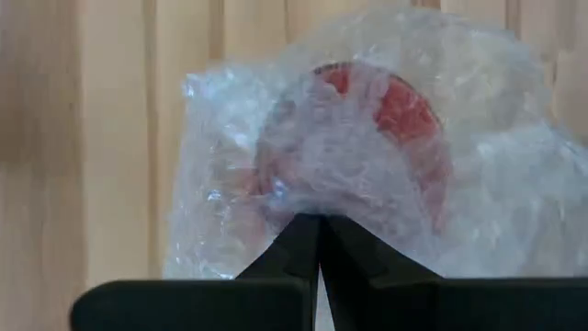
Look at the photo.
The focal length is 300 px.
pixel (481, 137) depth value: 10 in
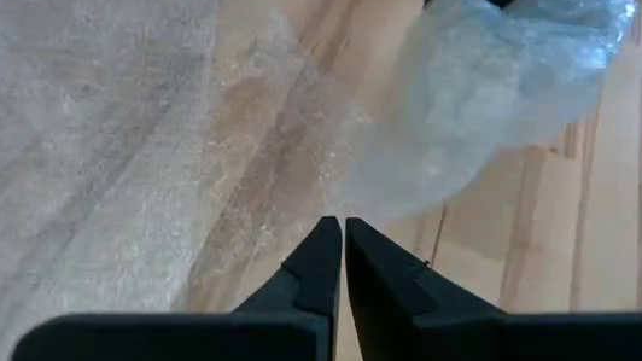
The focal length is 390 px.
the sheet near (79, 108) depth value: 10 in
